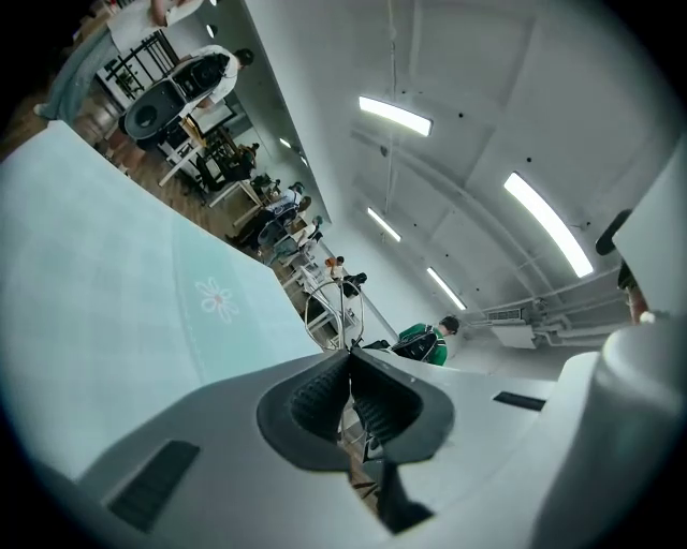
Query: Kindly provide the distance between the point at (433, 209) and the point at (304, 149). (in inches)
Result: Roughly 118.1in.
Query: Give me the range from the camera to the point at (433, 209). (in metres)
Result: Roughly 3.052m.
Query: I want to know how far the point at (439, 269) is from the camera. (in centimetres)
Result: Roughly 375.5cm.
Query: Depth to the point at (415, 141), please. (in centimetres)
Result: Roughly 231.3cm.
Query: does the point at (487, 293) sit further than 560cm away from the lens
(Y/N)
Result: N.
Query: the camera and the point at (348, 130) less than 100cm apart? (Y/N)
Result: N.
